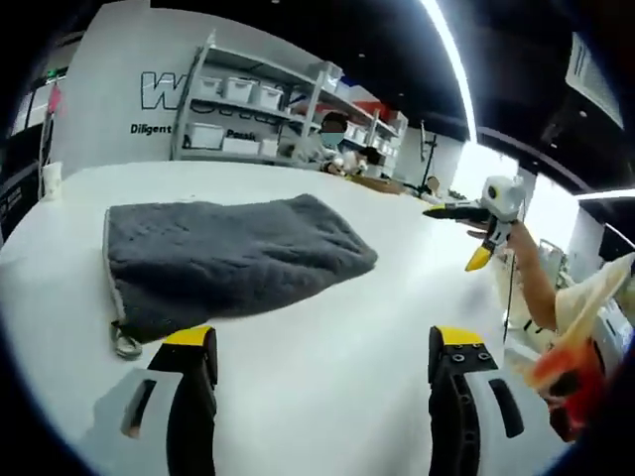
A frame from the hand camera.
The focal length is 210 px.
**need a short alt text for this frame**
Wrist view of a white workshop table

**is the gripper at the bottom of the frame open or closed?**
It's open, with its two fingers well apart.

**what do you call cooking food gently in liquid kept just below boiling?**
Simmering

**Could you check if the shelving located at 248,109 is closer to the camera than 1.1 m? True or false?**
False

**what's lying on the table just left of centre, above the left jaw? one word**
Towel

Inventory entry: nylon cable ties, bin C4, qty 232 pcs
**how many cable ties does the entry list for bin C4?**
The entry lists 232 pcs of cable ties.

